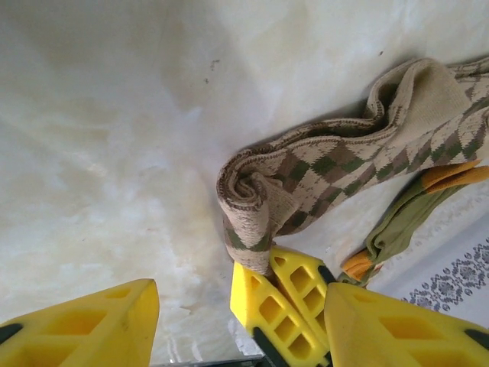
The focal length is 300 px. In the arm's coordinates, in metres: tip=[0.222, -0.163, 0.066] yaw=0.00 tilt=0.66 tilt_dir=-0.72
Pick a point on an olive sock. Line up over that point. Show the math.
Olive sock: at (401, 226)
Where the gripper would land: (176, 182)
Gap right in the picture ~ 0.219 m
Gap up in the picture ~ -0.180 m
Picture right, in the arm's axes = (cos(yaw), sin(yaw)) = (cos(0.00), sin(0.00)) = (1.000, 0.000)
Picture up, in the arm's axes = (-sin(yaw), cos(yaw)) = (0.000, 1.000)
Move = gap right * picture right + gap up * picture up = 0.219 * (1.000, 0.000) + (-0.180) * (0.000, 1.000) = (0.219, -0.180) m
Target = tip + move = (0.222, -0.163) + (0.219, -0.180) = (0.441, -0.343) m
Distance to move = sqrt(0.219**2 + (-0.180)**2) = 0.283 m
Already lined up (within 0.02 m)? 0.283 >= 0.02, so no
